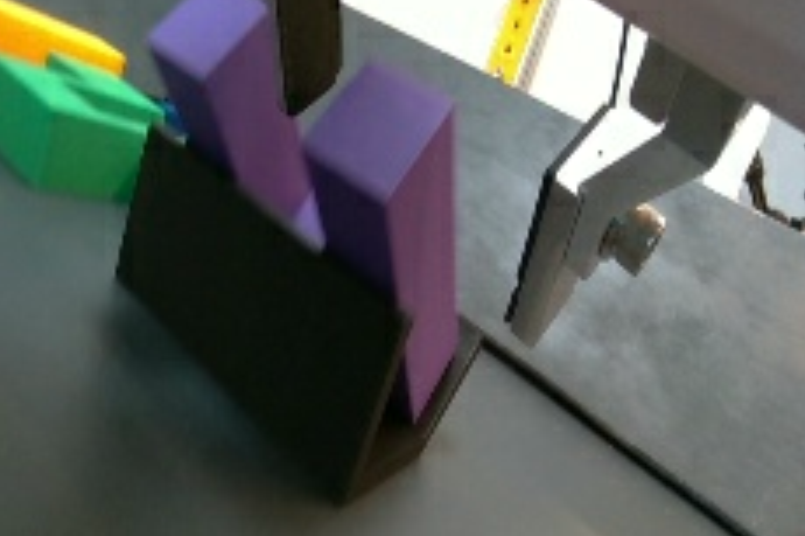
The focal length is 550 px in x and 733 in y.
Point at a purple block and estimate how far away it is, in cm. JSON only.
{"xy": [379, 159], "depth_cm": 14.0}
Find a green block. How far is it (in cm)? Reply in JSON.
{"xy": [57, 138], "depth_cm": 24.6}
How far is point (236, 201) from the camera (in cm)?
18.4
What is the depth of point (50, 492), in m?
0.121
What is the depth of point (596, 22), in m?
0.555
